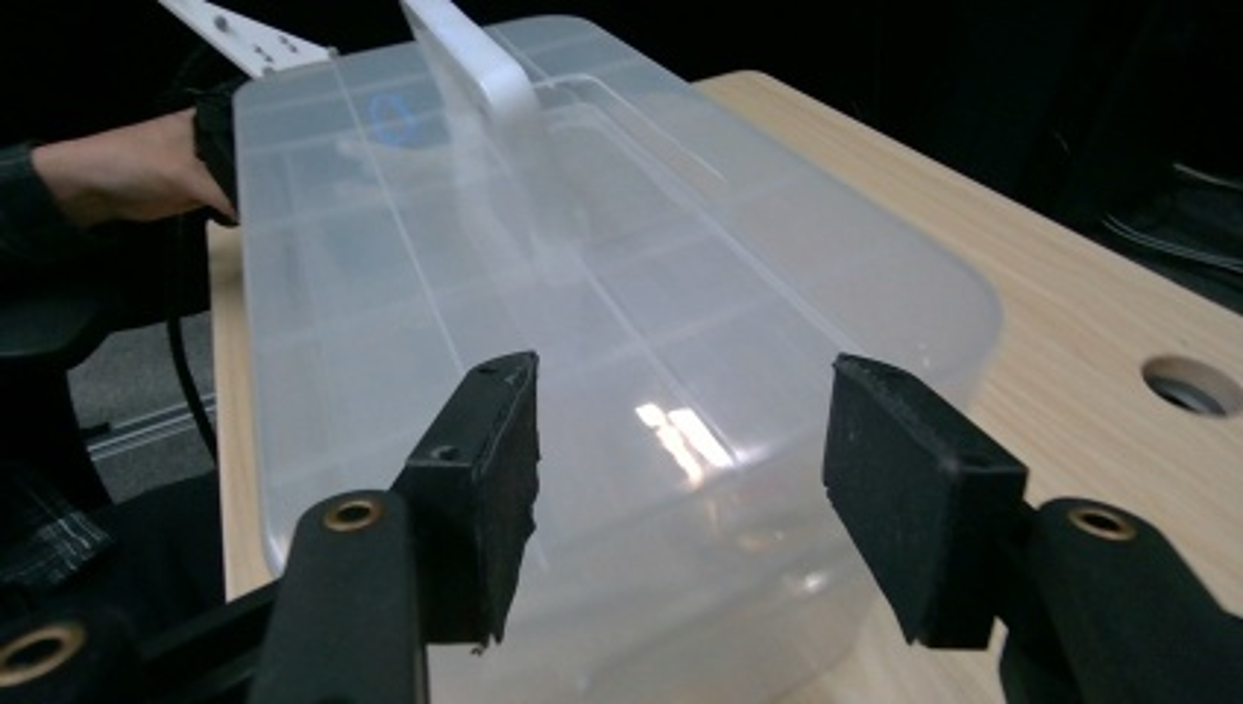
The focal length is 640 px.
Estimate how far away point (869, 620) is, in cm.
27.8
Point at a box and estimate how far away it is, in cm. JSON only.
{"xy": [702, 268], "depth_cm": 18.8}
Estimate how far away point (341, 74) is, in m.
0.309
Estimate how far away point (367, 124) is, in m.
0.268
